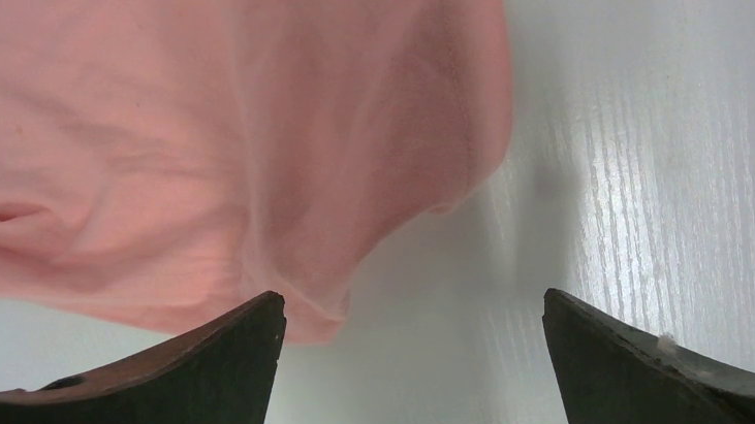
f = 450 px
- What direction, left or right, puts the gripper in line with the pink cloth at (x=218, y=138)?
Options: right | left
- left
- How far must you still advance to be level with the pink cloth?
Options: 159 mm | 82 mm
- 82 mm
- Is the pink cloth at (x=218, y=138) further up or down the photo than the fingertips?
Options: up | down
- up
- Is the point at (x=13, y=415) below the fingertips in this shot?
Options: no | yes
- yes
